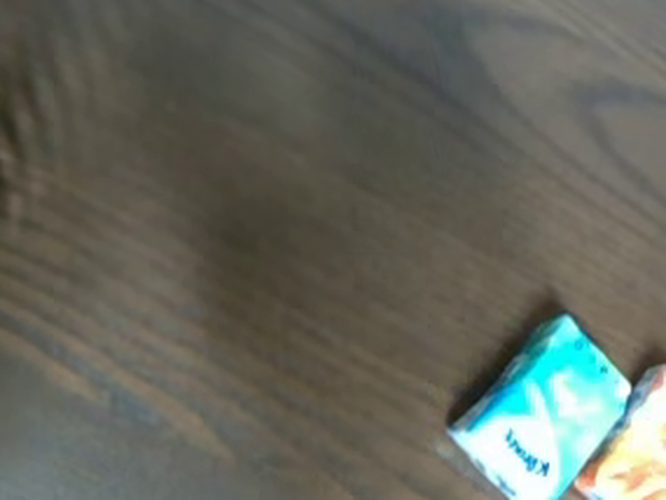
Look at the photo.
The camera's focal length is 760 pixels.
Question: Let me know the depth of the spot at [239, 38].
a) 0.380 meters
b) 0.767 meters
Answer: a)

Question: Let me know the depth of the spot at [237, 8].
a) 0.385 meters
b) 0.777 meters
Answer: a)

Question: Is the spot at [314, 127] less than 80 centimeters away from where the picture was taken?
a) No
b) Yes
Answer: b)

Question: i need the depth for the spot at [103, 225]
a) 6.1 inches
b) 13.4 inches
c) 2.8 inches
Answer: b)

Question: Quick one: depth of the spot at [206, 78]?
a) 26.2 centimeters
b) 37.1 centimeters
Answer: b)

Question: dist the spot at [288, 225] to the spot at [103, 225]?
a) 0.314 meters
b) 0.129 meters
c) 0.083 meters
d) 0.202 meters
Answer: c)

